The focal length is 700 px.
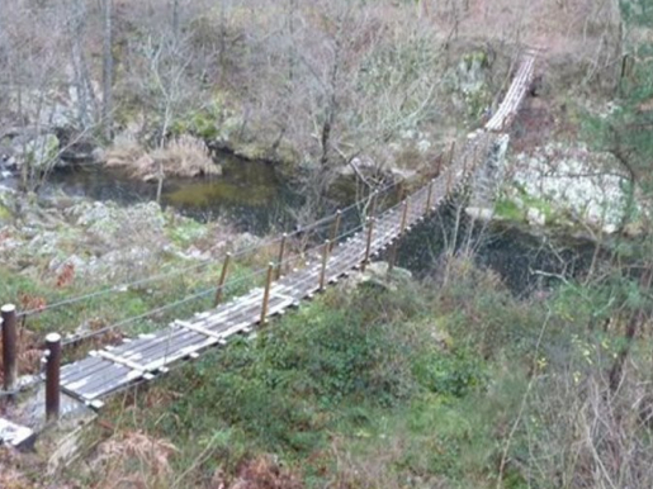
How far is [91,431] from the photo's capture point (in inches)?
209

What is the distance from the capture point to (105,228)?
40.0ft

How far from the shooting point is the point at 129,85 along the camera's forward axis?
21458 mm

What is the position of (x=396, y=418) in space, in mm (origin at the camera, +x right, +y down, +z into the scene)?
(765, 1920, 7814)

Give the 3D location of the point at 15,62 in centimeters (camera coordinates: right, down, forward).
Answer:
(-603, -354, 1340)

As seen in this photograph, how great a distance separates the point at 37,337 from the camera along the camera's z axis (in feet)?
22.6

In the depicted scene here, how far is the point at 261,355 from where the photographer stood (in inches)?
316

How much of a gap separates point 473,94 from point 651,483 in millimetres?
17350

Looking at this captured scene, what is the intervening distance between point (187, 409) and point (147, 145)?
13.9 meters

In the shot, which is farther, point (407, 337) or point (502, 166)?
point (502, 166)

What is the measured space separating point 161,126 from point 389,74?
7.67 m

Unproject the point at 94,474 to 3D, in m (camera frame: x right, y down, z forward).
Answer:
(-1.44, 1.43, 4.31)

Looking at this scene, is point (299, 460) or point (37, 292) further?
point (37, 292)

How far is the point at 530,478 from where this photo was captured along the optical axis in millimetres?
6709

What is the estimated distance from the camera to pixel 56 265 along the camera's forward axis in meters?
9.99

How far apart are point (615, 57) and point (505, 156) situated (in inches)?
184

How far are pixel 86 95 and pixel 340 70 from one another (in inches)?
383

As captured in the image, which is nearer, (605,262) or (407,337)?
(407,337)

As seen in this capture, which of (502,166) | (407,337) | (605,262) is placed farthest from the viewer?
(502,166)

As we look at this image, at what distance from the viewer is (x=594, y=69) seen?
20672 millimetres

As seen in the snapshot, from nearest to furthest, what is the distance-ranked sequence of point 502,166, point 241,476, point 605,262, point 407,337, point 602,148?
point 241,476, point 602,148, point 407,337, point 605,262, point 502,166

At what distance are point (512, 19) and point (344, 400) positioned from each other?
18.3 m

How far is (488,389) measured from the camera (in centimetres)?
858
